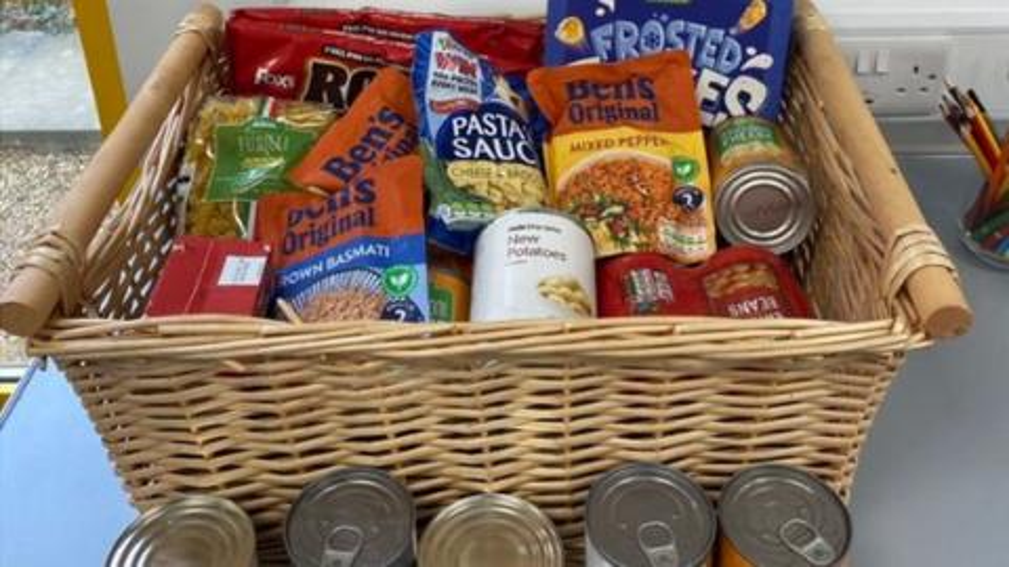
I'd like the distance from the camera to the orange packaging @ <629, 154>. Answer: 1250 mm.
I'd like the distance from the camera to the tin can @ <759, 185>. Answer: 1230 mm.
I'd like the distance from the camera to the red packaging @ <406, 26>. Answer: 1365 mm.
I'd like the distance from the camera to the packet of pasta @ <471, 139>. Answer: 1241 mm.
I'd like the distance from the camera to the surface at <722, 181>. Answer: 1243 mm.
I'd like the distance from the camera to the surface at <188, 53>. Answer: 1295 mm.
